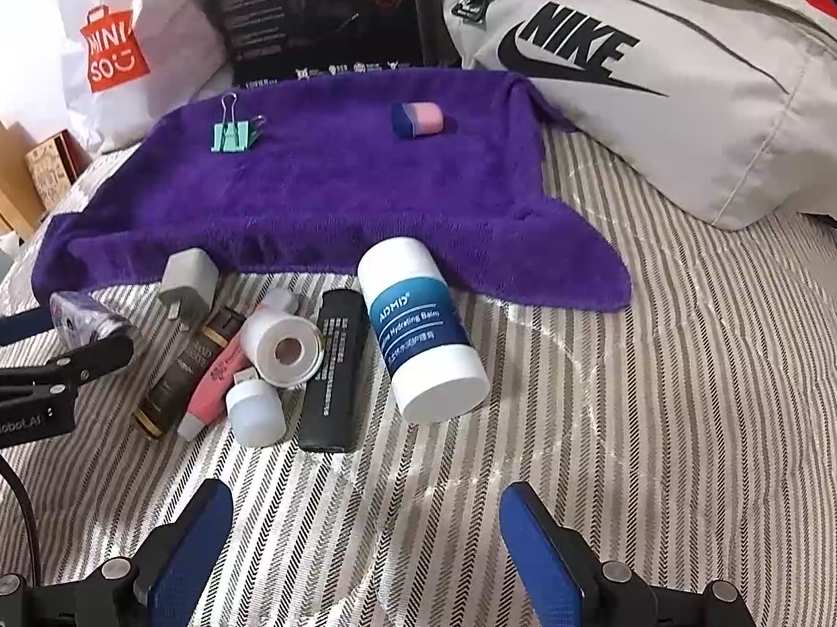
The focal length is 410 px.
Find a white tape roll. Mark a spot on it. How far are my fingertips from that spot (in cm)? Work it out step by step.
Where the fingertips would meet: at (370, 489), depth ≈ 12.9 cm
White tape roll: at (285, 348), depth ≈ 17.0 cm
Forward = object depth − fingertip depth = 17.0 − 12.9 = 4.1 cm
Right of the fingertips ≈ -3.5 cm
Down from the fingertips ≈ -4.8 cm
Distance = √(forward² + right² + down²) = √(4.1² + (-3.5)² + (-4.8)²) = 7.2 cm
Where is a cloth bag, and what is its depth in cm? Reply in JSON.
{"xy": [655, 87], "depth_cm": 15.6}
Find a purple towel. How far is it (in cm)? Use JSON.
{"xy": [326, 184], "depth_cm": 25.3}
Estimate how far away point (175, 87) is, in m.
0.334
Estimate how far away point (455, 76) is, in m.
0.263
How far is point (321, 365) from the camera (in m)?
0.176
